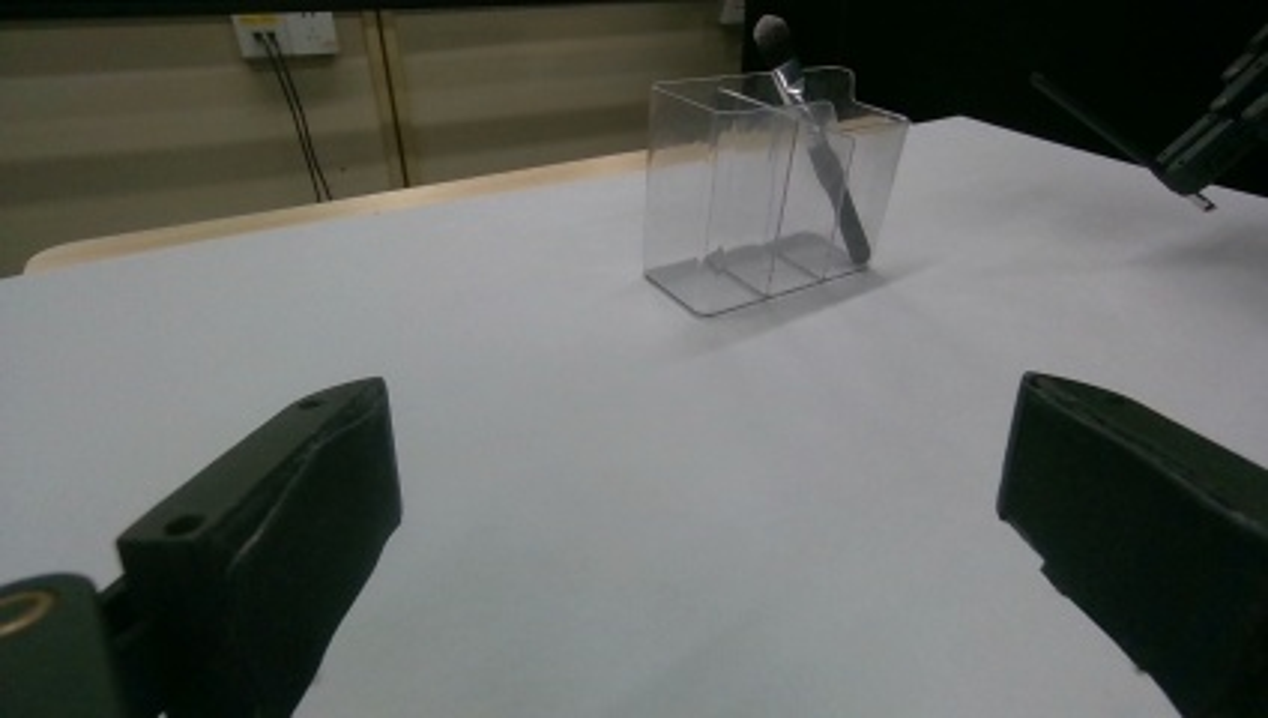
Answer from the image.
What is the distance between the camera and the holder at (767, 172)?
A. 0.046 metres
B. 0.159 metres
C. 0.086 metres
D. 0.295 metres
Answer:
D.
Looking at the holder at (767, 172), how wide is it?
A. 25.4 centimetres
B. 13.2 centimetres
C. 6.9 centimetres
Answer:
B.
